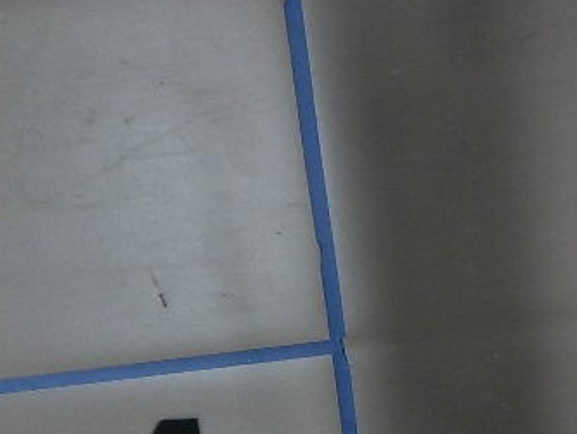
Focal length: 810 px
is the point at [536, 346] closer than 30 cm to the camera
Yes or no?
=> no
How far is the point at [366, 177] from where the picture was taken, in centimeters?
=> approximately 47.1 cm
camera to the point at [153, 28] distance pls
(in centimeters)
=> approximately 44.8 cm
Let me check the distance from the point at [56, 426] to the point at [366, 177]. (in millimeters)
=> approximately 254 mm
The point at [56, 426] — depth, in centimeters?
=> approximately 53.7 cm
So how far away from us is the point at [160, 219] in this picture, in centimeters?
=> approximately 48.6 cm
